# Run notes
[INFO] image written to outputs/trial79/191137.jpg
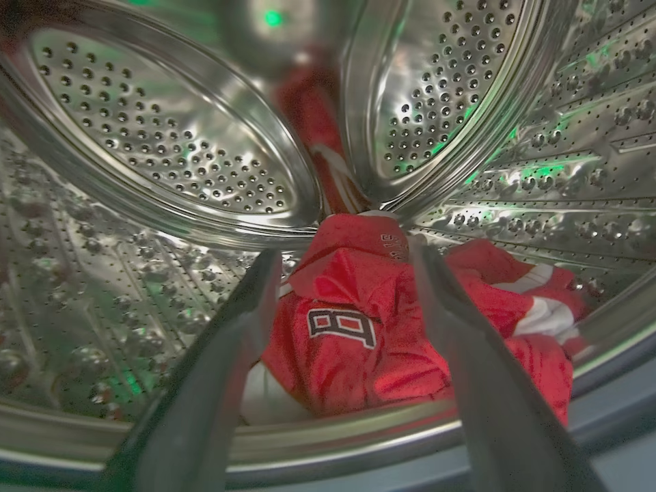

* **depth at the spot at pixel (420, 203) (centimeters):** 43.2
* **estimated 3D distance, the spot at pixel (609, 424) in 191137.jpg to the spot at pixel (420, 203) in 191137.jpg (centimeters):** 32.8
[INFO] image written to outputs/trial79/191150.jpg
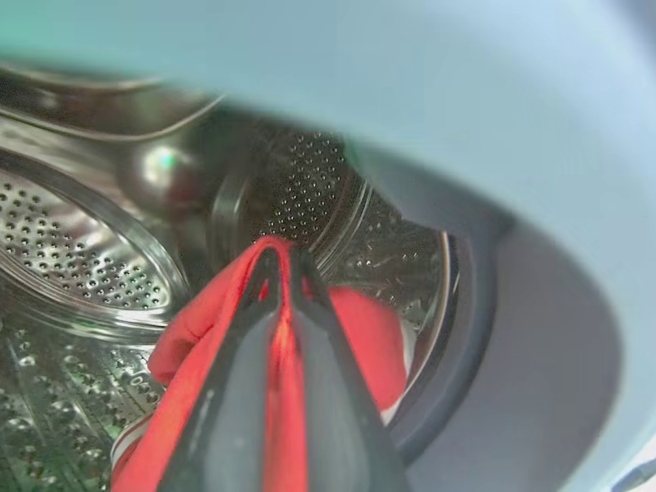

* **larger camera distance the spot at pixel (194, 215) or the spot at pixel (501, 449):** spot at pixel (194, 215)
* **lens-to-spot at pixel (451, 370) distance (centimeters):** 17.8
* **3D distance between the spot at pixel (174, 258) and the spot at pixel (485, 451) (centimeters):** 40.2
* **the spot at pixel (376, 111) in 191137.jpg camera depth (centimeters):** 38.2
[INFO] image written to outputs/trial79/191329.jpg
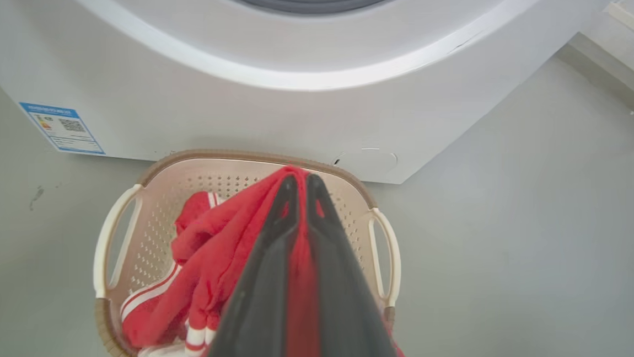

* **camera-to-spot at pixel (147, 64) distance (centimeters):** 28.0
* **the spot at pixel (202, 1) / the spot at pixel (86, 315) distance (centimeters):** 42.4
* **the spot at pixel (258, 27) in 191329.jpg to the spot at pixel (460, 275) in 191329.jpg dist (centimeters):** 54.7
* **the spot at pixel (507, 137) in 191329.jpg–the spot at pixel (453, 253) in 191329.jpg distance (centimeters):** 44.8
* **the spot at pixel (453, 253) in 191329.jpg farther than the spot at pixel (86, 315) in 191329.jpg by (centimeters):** 20.4
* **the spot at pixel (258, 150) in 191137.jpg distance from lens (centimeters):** 40.7
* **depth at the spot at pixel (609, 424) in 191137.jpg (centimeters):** 13.2
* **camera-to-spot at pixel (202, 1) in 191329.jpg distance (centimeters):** 24.6
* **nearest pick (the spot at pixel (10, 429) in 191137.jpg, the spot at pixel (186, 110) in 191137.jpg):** spot at pixel (10, 429) in 191137.jpg
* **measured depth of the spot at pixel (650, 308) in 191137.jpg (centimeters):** 13.5
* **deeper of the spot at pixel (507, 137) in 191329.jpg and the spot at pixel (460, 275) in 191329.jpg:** spot at pixel (507, 137) in 191329.jpg
